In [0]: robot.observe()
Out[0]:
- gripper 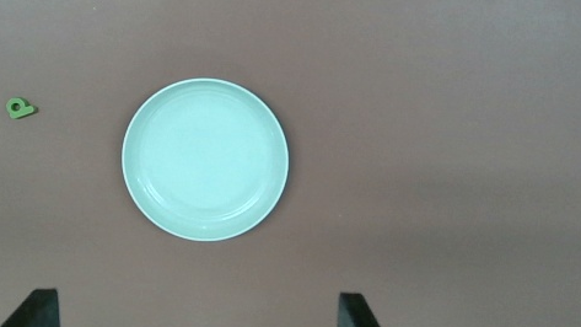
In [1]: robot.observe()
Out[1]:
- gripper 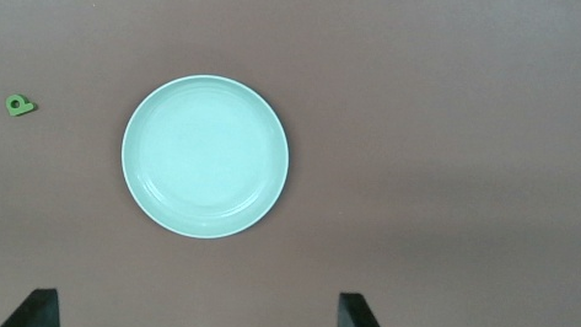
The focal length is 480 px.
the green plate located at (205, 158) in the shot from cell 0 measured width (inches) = 7.9
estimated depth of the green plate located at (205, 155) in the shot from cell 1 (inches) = 23.1
